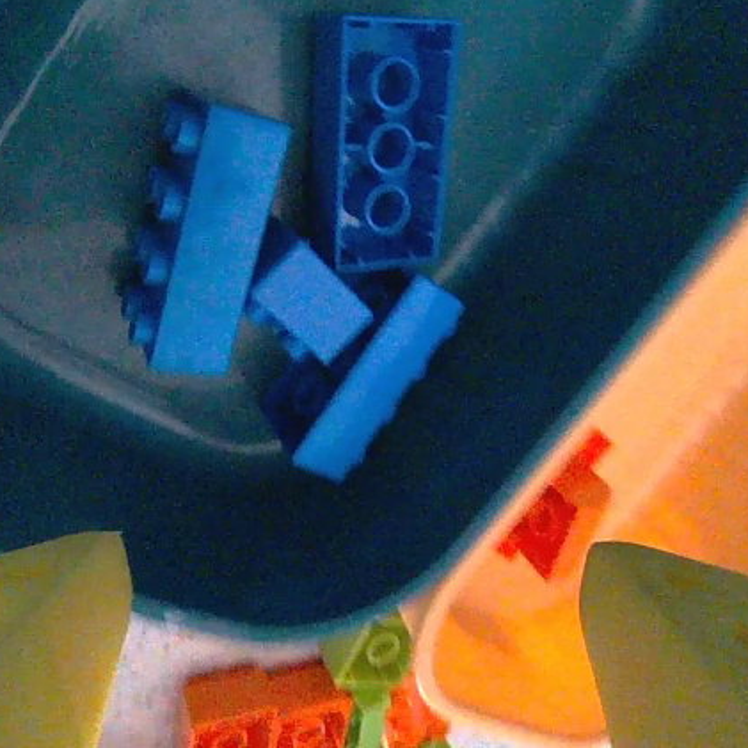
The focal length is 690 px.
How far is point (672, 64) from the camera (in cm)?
20.8
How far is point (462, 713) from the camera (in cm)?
22.0
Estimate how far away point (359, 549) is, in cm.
19.9
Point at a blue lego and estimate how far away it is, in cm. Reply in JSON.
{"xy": [386, 68], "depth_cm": 17.4}
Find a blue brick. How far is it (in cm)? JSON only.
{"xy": [327, 411], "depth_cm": 19.2}
